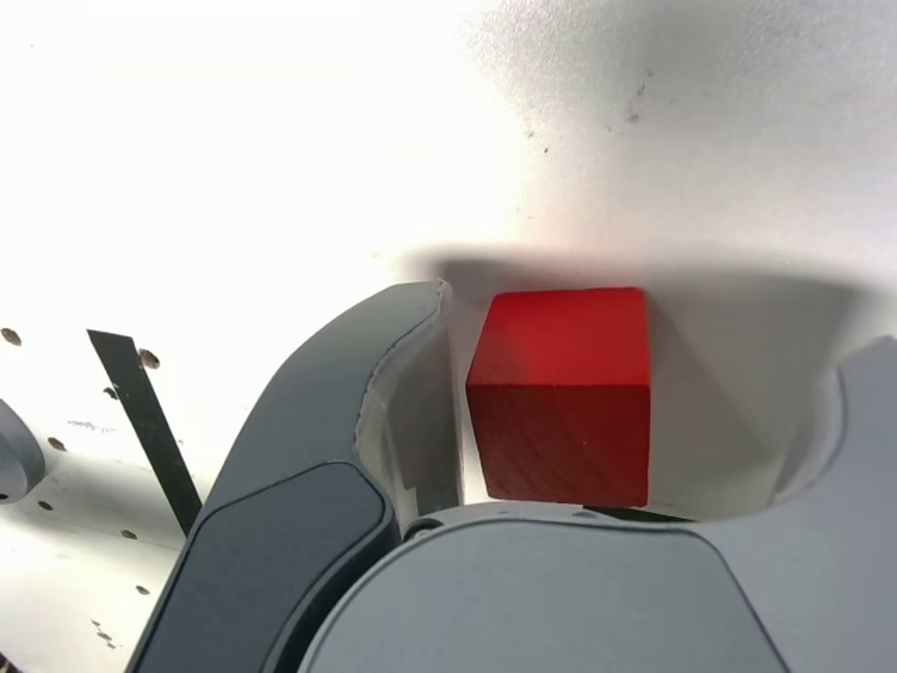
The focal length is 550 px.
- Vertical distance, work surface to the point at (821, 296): 0 cm
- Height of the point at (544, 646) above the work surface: 11 cm
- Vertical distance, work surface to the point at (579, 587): 10 cm
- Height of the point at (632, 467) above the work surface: 4 cm
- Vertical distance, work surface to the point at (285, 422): 8 cm
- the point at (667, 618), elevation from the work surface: 10 cm
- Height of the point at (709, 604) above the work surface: 10 cm
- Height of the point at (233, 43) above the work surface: 0 cm
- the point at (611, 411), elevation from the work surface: 4 cm
